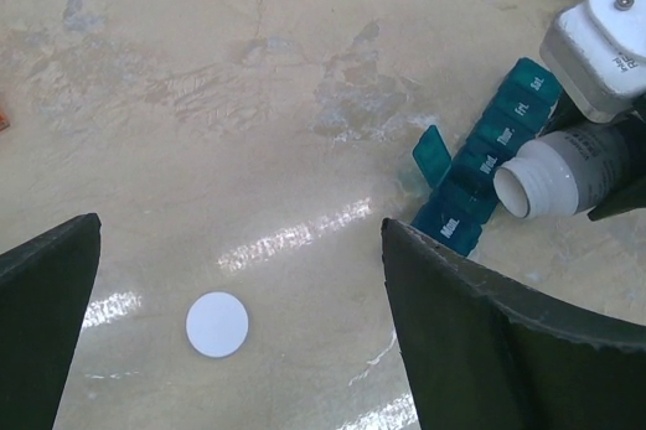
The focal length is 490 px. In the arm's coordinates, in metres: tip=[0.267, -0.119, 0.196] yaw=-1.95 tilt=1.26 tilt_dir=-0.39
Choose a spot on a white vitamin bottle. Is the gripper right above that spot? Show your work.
White vitamin bottle: at (562, 172)
Spot straight below the gripper: (238, 298)
Gap right in the image ~ 0.181 m
Gap up in the image ~ 0.059 m
Image right, in the arm's axes = (cos(yaw), sin(yaw)) = (cos(-1.95), sin(-1.95)) = (-0.370, -0.929)
Image up, in the arm's axes = (-sin(yaw), cos(yaw)) = (0.929, -0.370)
Move = gap right * image right + gap up * image up = 0.181 * (-0.370, -0.929) + 0.059 * (0.929, -0.370) = (-0.012, -0.190) m
New position = tip + move = (0.267, -0.119) + (-0.012, -0.190) = (0.255, -0.309) m
Length of the move = sqrt((-0.012)**2 + (-0.190)**2) = 0.190 m
Lined up (within 0.02 m)? 0.190 >= 0.02, so no
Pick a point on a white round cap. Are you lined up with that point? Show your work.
White round cap: at (217, 321)
Spot straight below the gripper: (238, 298)
Gap right in the image ~ -0.013 m
Gap up in the image ~ -0.014 m
Image right, in the arm's axes = (cos(yaw), sin(yaw)) = (cos(-1.95), sin(-1.95)) = (-0.370, -0.929)
Image up, in the arm's axes = (-sin(yaw), cos(yaw)) = (0.929, -0.370)
Move = gap right * image right + gap up * image up = -0.013 * (-0.370, -0.929) + (-0.014) * (0.929, -0.370) = (-0.008, 0.017) m
New position = tip + move = (0.267, -0.119) + (-0.008, 0.017) = (0.259, -0.102) m
Length of the move = sqrt((-0.008)**2 + 0.017**2) = 0.019 m
Lined up (within 0.02 m)? 0.019 < 0.02, so yes
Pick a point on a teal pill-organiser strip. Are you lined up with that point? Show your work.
Teal pill-organiser strip: at (463, 201)
Spot straight below the gripper: (238, 298)
Gap right in the image ~ 0.152 m
Gap up in the image ~ 0.063 m
Image right, in the arm's axes = (cos(yaw), sin(yaw)) = (cos(-1.95), sin(-1.95)) = (-0.370, -0.929)
Image up, in the arm's axes = (-sin(yaw), cos(yaw)) = (0.929, -0.370)
Move = gap right * image right + gap up * image up = 0.152 * (-0.370, -0.929) + 0.063 * (0.929, -0.370) = (0.002, -0.165) m
New position = tip + move = (0.267, -0.119) + (0.002, -0.165) = (0.269, -0.284) m
Length of the move = sqrt(0.002**2 + (-0.165)**2) = 0.165 m
Lined up (within 0.02 m)? 0.165 >= 0.02, so no
